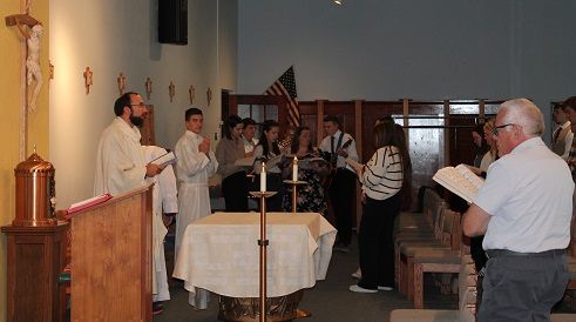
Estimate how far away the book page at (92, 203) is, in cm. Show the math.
Edge pixels: (66, 211), (111, 194)
Physical size ~ 27.7 cm
Size in the image = sqrt((111 - 66)**2 + (211 - 194)**2) = 48 px
Focal length ~ 1020 px
Depth = focal length * physical size / size in the image = 1020 * 27.7 / 48 = 588.6 cm
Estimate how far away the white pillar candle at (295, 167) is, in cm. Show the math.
Edge pixels: (296, 156), (295, 181)
Physical size ~ 18.8 cm
Size in the image = sqrt((296 - 295)**2 + (181 - 156)**2) = 25 px
Depth = focal length * physical size / size in the image = 1020 * 18.8 / 25 = 767.0 cm
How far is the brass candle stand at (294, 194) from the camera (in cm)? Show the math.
Edge pixels: (301, 180), (291, 212)
Physical size ~ 26.1 cm
Size in the image = sqrt((301 - 291)**2 + (212 - 180)**2) = 34 px
Depth = focal length * physical size / size in the image = 1020 * 26.1 / 34 = 783.0 cm
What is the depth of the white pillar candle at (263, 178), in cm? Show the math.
Edge pixels: (263, 162), (263, 192)
Physical size ~ 19.3 cm
Size in the image = 192 - 162 = 30 px
Depth = focal length * physical size / size in the image = 1020 * 19.3 / 30 = 656.2 cm
